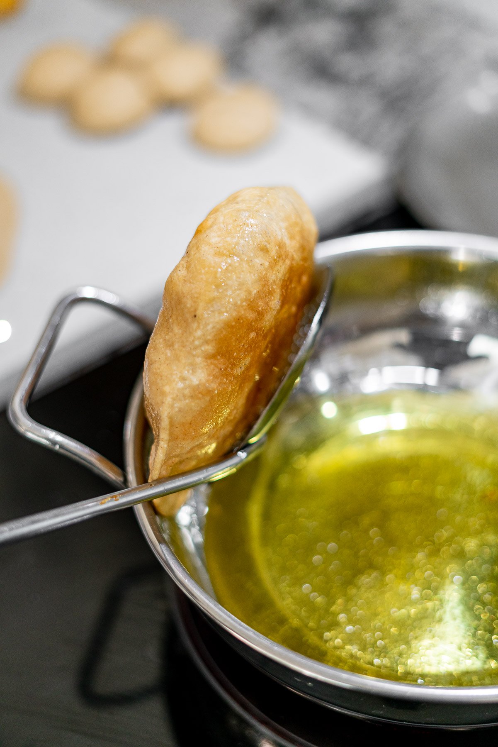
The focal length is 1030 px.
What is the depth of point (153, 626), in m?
0.391
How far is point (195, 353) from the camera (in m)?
0.336
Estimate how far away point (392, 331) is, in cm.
48.3
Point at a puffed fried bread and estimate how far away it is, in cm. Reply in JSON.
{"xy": [227, 328], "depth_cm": 33.8}
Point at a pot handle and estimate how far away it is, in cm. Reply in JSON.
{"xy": [39, 366], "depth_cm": 37.8}
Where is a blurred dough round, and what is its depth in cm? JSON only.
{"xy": [235, 119], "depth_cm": 63.4}
